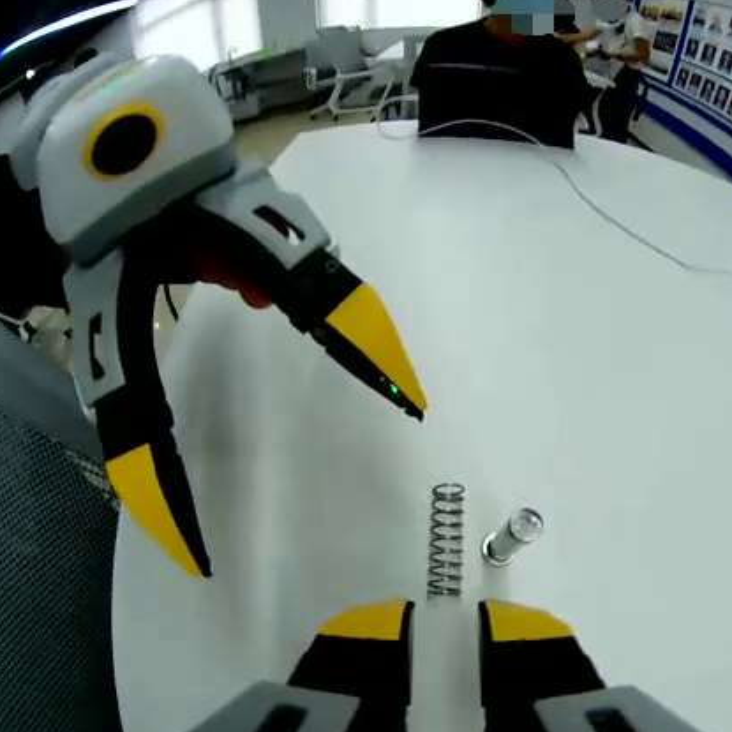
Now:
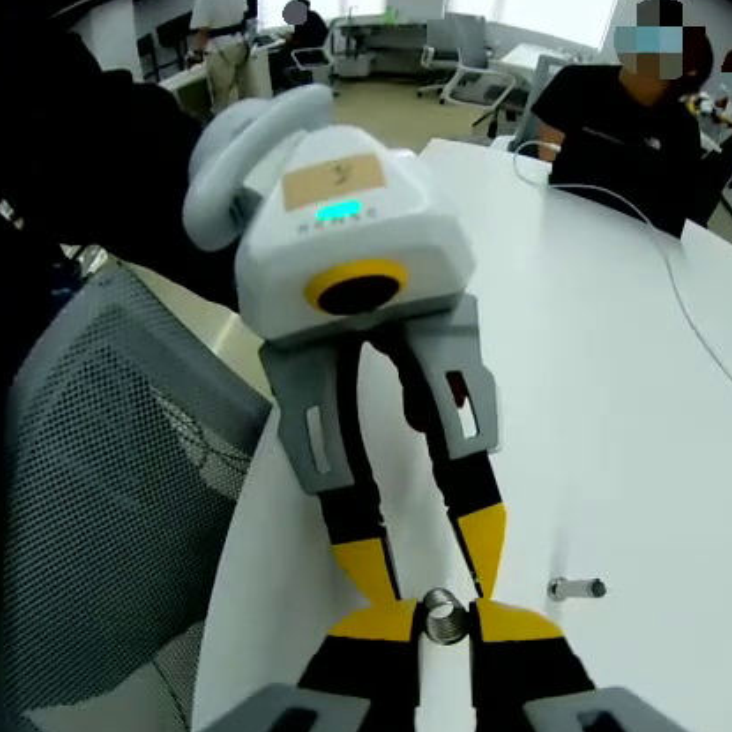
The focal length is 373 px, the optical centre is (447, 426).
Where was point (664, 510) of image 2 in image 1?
[628, 411]
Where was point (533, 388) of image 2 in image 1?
[418, 315]
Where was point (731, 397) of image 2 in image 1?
[675, 276]
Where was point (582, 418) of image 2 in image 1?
[487, 331]
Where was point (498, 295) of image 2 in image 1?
[367, 240]
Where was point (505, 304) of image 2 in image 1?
[376, 245]
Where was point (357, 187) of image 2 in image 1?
moved
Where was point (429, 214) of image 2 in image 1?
moved
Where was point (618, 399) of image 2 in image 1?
[529, 301]
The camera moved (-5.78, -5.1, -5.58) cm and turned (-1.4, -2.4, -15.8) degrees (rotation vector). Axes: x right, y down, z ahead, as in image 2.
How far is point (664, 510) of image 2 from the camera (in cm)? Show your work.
Same point in image 1: (628, 411)
Lens distortion: too large to triangulate
Depth ≈ 26.4 cm
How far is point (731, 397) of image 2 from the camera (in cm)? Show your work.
Same point in image 1: (675, 276)
Lens distortion: too large to triangulate
Depth ≈ 32.6 cm
